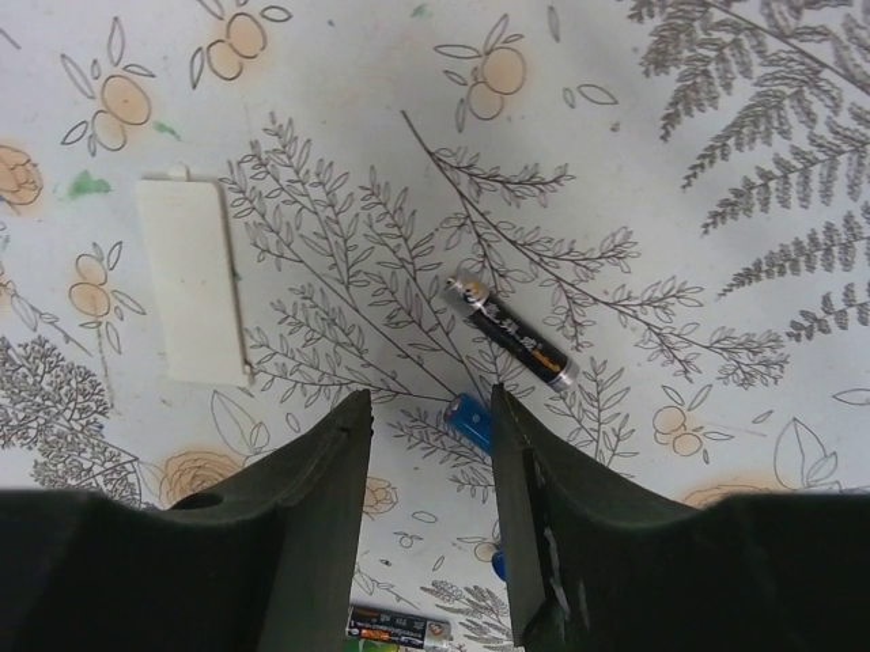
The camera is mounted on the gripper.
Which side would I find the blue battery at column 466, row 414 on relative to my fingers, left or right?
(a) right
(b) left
a

